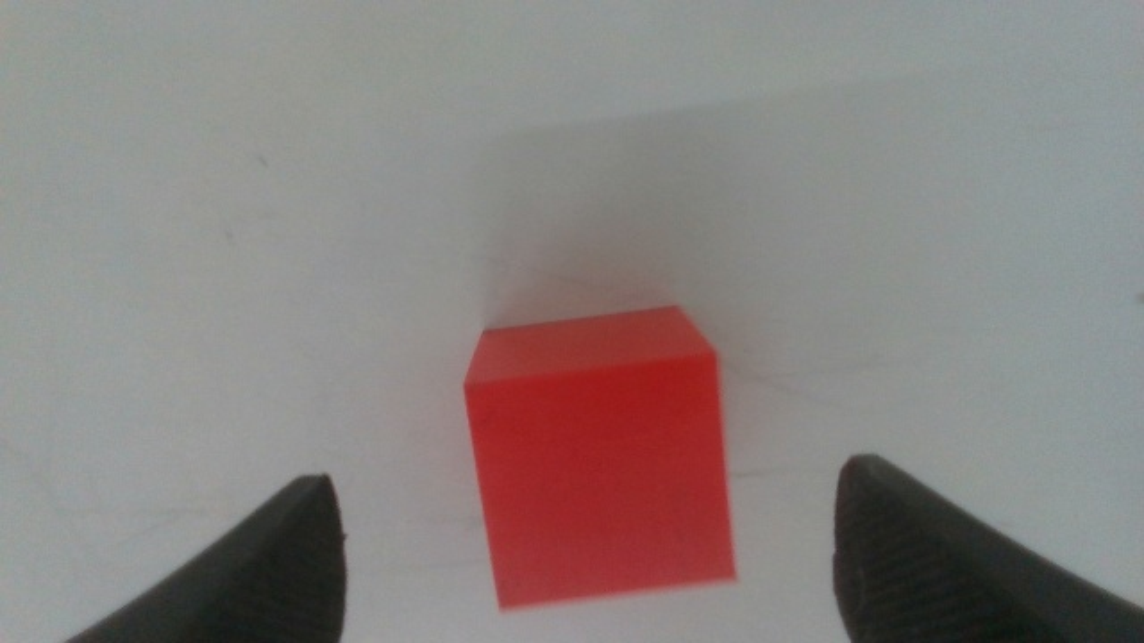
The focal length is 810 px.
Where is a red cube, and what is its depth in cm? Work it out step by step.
Location: (590, 390)
Opposite edges: (478, 470), (721, 440)
Size in the image = √((721 - 478)² + (470 - 440)²) = 245 px
Actual size ≈ 4.1 cm
Distance from the camera = focal length · actual size / size in the image = 810 · 4.1 / 245 = 13.6 cm
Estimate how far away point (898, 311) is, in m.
0.21
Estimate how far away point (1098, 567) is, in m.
0.22
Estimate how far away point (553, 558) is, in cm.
13.8
